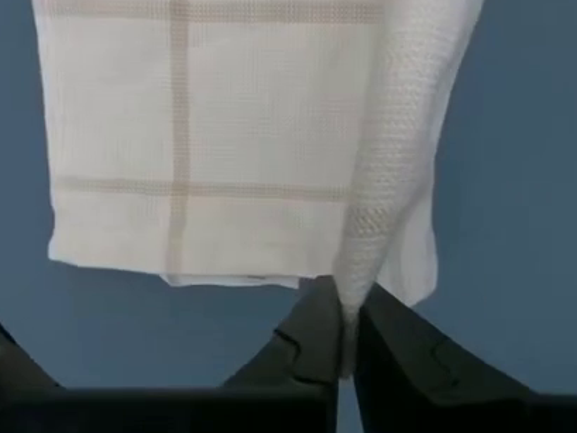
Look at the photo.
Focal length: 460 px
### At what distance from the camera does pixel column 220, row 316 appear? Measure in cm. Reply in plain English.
Along the camera's viewing axis, pixel column 220, row 316 is 19.7 cm out.

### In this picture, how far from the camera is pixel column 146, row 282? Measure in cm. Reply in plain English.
The estimated depth of pixel column 146, row 282 from the camera is 19.7 cm.

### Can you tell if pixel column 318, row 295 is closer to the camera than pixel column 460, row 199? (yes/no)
Yes.

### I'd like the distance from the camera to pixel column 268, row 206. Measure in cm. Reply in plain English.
The range from the camera to pixel column 268, row 206 is 18.6 cm.

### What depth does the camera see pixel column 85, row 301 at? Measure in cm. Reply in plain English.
Pixel column 85, row 301 is at a depth of 20.3 cm.

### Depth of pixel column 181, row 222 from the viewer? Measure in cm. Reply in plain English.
Pixel column 181, row 222 is at a depth of 18.7 cm.

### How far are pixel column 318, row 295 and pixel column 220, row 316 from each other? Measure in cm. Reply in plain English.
Measured in 3D, the distance from pixel column 318, row 295 to pixel column 220, row 316 is 11.5 cm.

